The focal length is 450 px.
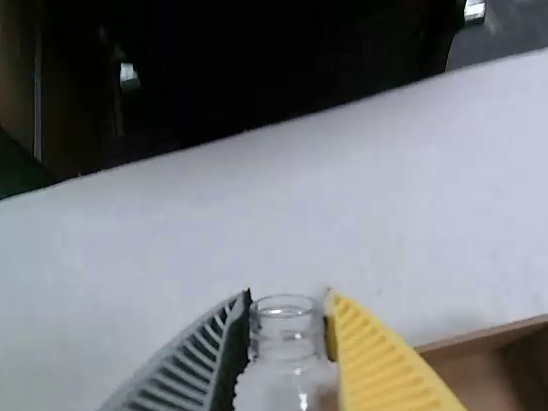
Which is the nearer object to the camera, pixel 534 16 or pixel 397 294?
pixel 397 294

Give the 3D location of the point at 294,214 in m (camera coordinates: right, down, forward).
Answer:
(0.018, 0.008, 0.390)

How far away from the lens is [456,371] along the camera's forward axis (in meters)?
0.318

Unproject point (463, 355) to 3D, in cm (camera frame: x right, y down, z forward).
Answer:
(13.4, 10.6, 31.3)

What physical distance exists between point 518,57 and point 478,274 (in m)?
0.230

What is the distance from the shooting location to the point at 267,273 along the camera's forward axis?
356 mm

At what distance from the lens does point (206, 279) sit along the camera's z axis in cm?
35.9

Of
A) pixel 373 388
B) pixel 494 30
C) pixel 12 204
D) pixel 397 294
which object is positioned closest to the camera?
pixel 373 388

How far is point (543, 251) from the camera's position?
13.96 inches

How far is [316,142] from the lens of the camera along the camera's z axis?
0.427 metres

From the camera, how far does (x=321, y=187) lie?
40.4 centimetres

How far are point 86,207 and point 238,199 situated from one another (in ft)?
0.437

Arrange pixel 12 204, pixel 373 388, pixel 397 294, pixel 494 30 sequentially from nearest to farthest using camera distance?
pixel 373 388, pixel 397 294, pixel 12 204, pixel 494 30

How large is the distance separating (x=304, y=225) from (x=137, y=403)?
0.992ft

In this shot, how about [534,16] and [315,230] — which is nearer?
[315,230]

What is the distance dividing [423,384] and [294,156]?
34.3 cm

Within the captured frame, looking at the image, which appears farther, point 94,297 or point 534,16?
point 534,16

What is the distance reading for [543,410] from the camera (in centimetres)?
29.2

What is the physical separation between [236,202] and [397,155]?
15.2 centimetres

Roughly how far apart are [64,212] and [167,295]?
0.128 m

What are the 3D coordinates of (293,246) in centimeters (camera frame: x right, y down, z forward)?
(1.6, 3.4, 36.8)

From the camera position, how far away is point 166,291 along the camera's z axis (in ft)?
1.179

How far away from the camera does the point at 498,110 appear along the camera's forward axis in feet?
1.364
